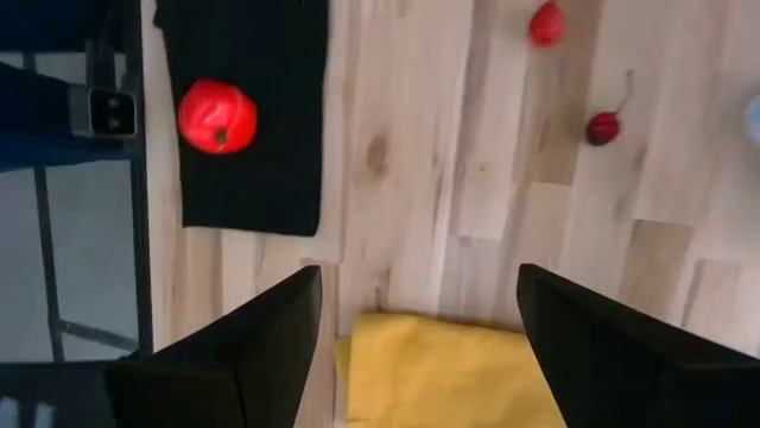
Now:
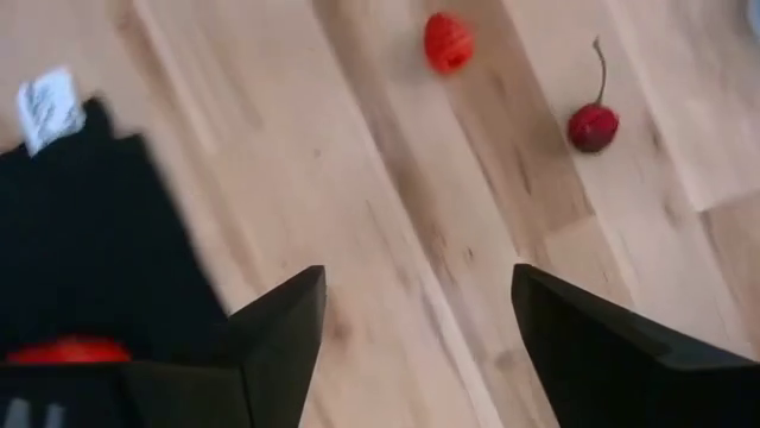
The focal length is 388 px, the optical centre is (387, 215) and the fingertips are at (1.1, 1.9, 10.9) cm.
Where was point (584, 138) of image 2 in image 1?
[593, 132]
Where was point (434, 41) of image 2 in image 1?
[538, 19]
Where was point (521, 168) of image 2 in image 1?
[544, 131]
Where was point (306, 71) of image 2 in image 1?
out of view
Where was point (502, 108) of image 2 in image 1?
[557, 87]
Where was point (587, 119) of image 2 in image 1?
[602, 120]
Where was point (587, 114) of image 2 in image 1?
[604, 117]
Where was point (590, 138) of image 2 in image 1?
[597, 134]
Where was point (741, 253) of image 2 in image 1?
[644, 258]
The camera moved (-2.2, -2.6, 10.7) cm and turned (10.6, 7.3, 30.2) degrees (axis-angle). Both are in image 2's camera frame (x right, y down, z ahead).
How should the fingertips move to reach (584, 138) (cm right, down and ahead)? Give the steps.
Same point in image 1: (593, 132)
Lens distortion: small
With the camera's turn undone = (593, 132) rotated by (-10.6, -7.3, -30.2) degrees = (484, 133)
Disparity in x = 484 - 584 = -100 px
Pixels from centre = 484 - 387 = 97 px
Depth = (focal length * move right - pixels from centre * move ahead) / disparity = (388 * (-2.2) - 97 * 10.7) / (-100) = (-853.6 - 1037.9) / (-100) = -1891.5 / (-100) = 18.9 cm
Right of the camera = (x - centre x) * depth / focal length = (584 - 387) * 18.9 / 388 = 9.6 cm
Down from the camera = (y - centre y) * depth / focal length = (138 - 215) * 18.9 / 388 = -3.8 cm
From the fingertips = (right, down, depth) - fingertips = (9.6, -3.8, 18.9) - (1.1, 1.9, 10.9) = (8.5, -5.7, 8.0) cm
Is that point where the fingertips would close? no
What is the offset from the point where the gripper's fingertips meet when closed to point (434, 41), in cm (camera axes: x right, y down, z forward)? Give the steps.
Same point in image 1: (538, 19)
Lens distortion: small
With the camera's turn undone = (538, 19) rotated by (-10.6, -7.3, -30.2) degrees = (388, 72)
Disparity in x = 388 - 434 = -46 px
Pixels from centre = 388 - 387 = 1 px
Depth = (focal length * move right - pixels from centre * move ahead) / disparity = (388 * (-2.2) - 1 * 10.7) / (-46) = (-853.6 - 10.7) / (-46) = -864.3 / (-46) = 18.8 cm
Right of the camera = (x - centre x) * depth / focal length = (434 - 387) * 18.8 / 388 = 2.3 cm
Down from the camera = (y - centre y) * depth / focal length = (41 - 215) * 18.8 / 388 = -8.4 cm
From the fingertips = (right, down, depth) - fingertips = (2.3, -8.4, 18.8) - (1.1, 1.9, 10.9) = (1.2, -10.3, 7.9) cm
Is that point where the fingertips would close? no
